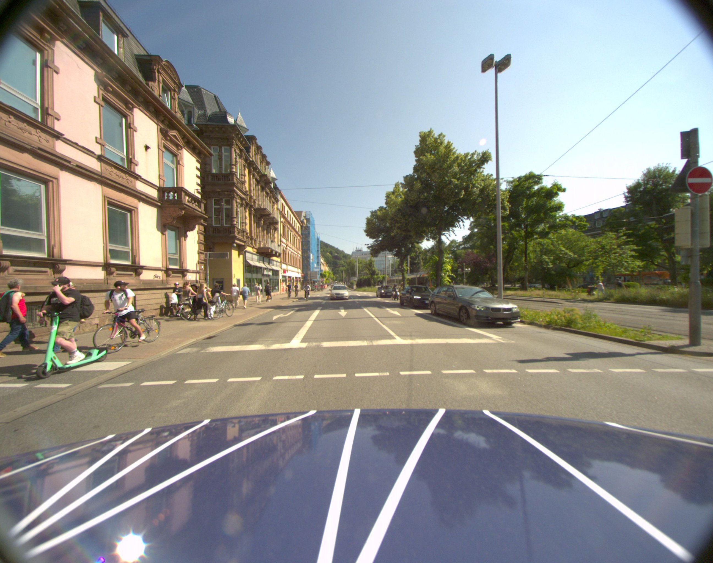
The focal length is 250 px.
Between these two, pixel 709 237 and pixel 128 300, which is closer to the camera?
pixel 128 300

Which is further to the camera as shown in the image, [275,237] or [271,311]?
[275,237]

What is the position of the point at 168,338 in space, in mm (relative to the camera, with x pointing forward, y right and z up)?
(8000, -6062, -1724)

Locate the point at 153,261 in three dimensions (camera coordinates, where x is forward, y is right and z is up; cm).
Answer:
(1183, -965, 108)

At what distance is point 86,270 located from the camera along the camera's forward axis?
8651 mm

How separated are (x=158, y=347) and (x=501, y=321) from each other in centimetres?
1031

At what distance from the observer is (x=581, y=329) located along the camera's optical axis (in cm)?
771

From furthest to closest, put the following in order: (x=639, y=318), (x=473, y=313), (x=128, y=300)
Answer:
(x=639, y=318) → (x=473, y=313) → (x=128, y=300)

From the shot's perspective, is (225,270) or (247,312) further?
(225,270)

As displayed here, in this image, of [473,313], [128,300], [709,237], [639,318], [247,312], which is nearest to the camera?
[128,300]

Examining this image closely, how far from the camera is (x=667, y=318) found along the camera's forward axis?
10.6m

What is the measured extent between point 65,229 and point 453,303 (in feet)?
44.3

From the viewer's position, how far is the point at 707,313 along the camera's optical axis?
38.1ft

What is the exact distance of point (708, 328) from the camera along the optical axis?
8.34m

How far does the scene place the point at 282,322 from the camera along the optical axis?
36.6 ft

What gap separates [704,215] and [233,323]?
5118cm

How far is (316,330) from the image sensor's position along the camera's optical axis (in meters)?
8.97

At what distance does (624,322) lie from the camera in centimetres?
994

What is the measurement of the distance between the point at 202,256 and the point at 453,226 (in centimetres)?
1944

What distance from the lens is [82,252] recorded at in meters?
8.53

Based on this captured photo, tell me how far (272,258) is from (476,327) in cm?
2911

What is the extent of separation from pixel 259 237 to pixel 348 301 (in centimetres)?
1360

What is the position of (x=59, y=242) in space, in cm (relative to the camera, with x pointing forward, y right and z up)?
(779, -930, 131)
